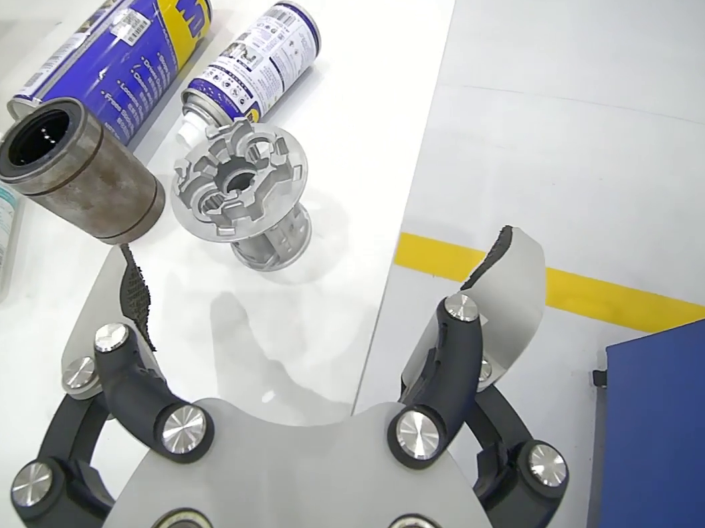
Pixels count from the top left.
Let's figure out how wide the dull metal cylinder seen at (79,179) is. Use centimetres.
I'd put it at 5.1 centimetres.
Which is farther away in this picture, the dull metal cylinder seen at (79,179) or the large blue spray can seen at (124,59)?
the large blue spray can
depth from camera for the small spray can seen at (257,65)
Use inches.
It's roughly 7.5 inches from the lens.
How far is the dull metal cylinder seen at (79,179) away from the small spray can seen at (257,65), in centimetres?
I'd say 11.2 centimetres.
